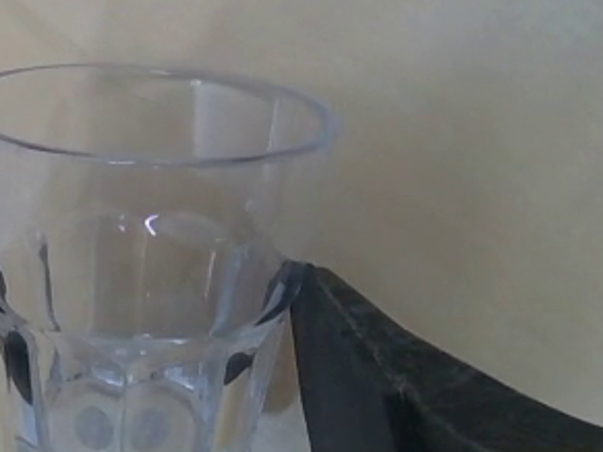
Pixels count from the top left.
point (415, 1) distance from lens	151 millimeters
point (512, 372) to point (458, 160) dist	41 millimeters
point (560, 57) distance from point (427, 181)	31 millimeters
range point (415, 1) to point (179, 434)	88 millimeters
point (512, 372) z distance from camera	159 millimeters
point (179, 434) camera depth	141 millimeters
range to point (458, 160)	154 millimeters
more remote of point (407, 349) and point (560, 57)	point (560, 57)
